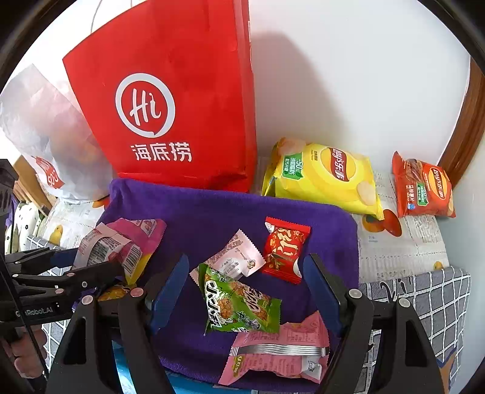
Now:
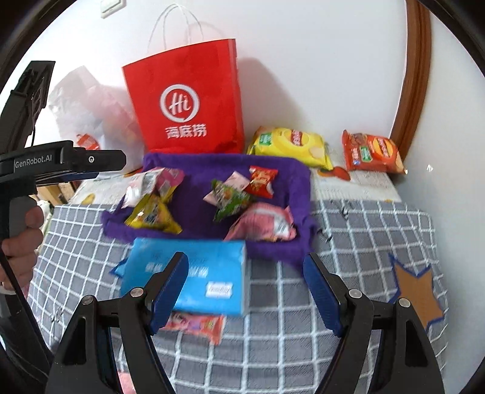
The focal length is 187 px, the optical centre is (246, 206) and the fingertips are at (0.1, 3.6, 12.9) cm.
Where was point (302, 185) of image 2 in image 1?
[347, 263]
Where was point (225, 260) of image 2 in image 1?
out of view
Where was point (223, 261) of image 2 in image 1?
out of view
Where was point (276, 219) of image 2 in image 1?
[305, 359]
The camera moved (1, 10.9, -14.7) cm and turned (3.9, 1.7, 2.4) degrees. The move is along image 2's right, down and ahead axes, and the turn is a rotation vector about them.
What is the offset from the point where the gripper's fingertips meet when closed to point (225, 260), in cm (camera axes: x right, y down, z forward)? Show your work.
Match in image 1: out of view, so can't triangulate
Estimated depth ≈ 19.9 cm
Right of the camera ≈ -2.3 cm
Down from the camera ≈ 6.0 cm
From the fingertips = (right, down, depth) - fingertips = (-2.3, 6.0, 19.9) - (0.1, 3.6, 12.9) = (-2.4, 2.4, 7.0) cm
Would the fingertips close on that exact spot? no
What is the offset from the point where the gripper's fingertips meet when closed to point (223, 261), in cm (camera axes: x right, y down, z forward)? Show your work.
Match in image 1: out of view, so can't triangulate
Estimated depth ≈ 19.8 cm
Right of the camera ≈ -2.5 cm
Down from the camera ≈ 6.0 cm
From the fingertips = (right, down, depth) - fingertips = (-2.5, 6.0, 19.8) - (0.1, 3.6, 12.9) = (-2.6, 2.4, 6.9) cm
Would the fingertips close on that exact spot? no
